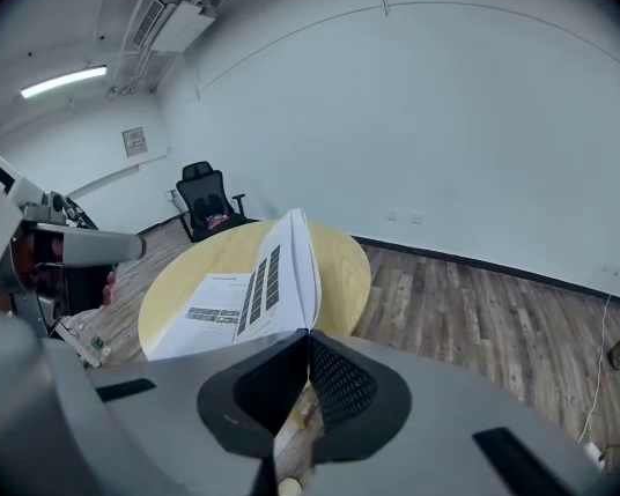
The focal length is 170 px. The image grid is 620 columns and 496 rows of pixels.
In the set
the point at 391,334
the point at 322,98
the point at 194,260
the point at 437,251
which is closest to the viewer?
the point at 194,260

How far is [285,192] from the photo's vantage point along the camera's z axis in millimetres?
1998

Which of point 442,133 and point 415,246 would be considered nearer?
point 442,133

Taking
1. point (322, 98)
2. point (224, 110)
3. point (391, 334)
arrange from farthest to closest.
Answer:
point (224, 110), point (322, 98), point (391, 334)

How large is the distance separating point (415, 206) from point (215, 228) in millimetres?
1753

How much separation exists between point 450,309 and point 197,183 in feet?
8.497

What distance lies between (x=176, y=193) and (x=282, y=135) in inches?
129.83

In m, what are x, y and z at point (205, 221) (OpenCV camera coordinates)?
(-1.122, -0.285, 1.694)

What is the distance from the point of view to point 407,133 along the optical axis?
1.105m

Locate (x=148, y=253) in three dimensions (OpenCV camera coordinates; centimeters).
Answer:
(-256.3, 9.5, 218.4)

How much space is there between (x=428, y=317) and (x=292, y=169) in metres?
1.827

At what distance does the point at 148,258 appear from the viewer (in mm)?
2057

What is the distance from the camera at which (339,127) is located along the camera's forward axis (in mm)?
1340

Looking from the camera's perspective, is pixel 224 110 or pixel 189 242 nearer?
pixel 224 110

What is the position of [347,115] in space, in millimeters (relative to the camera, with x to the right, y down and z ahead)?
(320, -1125, 1248)

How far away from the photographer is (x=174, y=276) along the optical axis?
41.6 centimetres

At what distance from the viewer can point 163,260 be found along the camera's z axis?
1.960m

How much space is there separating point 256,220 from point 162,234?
2133 millimetres

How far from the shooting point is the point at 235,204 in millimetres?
2542

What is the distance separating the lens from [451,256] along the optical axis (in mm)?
1344

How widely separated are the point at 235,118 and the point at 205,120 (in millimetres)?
747

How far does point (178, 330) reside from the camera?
25.5 cm

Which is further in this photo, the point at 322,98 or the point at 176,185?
the point at 176,185
